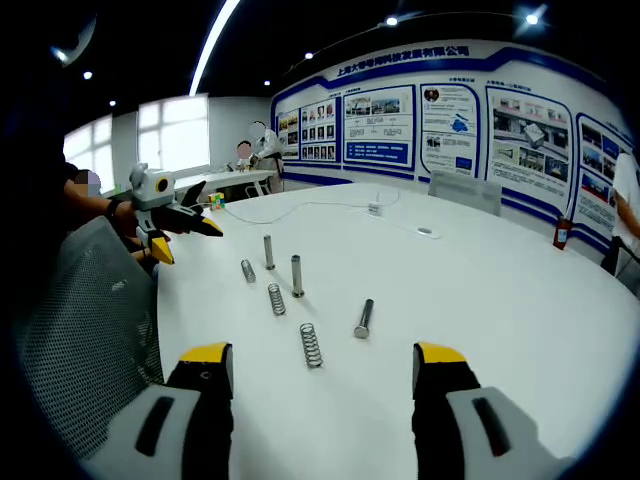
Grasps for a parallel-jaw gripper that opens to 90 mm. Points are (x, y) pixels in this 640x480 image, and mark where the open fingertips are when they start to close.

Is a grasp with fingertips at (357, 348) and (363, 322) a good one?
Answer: No

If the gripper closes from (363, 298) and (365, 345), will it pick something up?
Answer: Yes

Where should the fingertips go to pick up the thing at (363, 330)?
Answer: [[352, 317], [378, 321]]

